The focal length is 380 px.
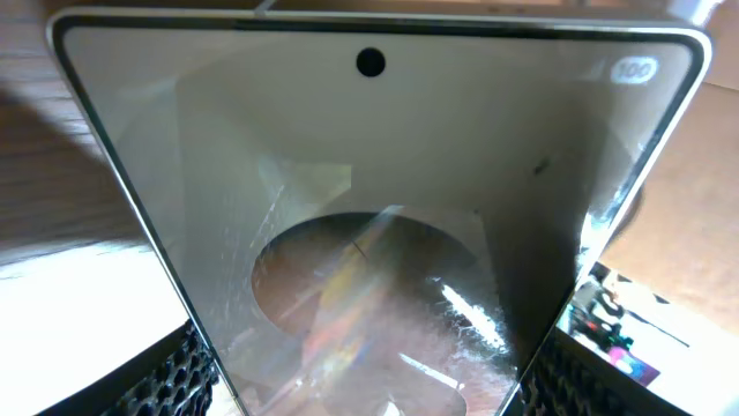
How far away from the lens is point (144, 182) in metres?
0.065

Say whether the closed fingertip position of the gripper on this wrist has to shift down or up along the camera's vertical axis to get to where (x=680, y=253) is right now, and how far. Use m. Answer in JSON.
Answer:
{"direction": "down", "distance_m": 0.058}

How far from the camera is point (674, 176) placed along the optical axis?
2.404ft

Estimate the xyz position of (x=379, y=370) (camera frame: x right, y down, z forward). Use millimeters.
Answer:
(2, 37, 85)

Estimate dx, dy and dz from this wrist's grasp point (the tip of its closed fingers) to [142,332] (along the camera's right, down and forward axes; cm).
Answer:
(-7.0, 0.5, 2.0)

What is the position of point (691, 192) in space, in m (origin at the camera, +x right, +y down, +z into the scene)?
(0.618, -0.032, 0.719)

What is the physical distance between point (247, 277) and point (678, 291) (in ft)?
3.209

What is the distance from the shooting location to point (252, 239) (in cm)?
7.0

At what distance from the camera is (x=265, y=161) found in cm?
6.1

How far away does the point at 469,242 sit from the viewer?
68 mm

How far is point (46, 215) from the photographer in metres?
0.081

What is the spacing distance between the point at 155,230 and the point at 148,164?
14 mm

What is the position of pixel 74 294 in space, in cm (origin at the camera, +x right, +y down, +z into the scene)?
(-7.6, 2.2, 9.5)

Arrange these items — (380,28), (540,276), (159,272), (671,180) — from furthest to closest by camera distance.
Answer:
(671,180) > (159,272) > (540,276) > (380,28)

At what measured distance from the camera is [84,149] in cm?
8.0

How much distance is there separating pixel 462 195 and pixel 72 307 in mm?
102

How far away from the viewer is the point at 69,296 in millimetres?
94

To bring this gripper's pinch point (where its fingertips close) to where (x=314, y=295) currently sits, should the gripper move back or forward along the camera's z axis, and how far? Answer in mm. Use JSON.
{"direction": "back", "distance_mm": 19}

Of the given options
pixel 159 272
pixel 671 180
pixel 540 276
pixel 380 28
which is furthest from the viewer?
pixel 671 180

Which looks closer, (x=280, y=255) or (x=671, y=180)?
(x=280, y=255)

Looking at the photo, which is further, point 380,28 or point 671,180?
point 671,180

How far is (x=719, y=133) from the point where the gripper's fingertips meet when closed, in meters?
0.867

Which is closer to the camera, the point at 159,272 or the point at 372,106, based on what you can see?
the point at 372,106

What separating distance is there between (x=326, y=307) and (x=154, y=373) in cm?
3.6

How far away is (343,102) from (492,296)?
4.7 centimetres

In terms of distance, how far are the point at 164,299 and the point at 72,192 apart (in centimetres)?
4.5

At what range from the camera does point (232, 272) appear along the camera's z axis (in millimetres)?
74
